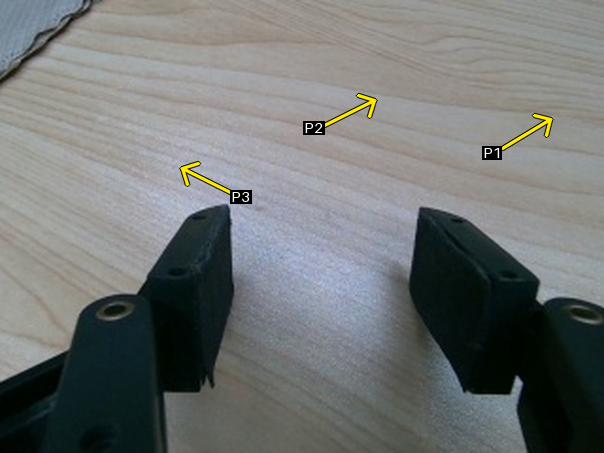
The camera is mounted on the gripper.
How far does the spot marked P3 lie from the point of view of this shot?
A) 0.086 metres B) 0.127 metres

B

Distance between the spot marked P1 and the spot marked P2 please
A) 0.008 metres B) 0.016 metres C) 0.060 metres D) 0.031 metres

C

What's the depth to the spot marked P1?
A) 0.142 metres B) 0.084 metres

A

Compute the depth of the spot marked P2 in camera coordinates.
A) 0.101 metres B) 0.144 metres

B

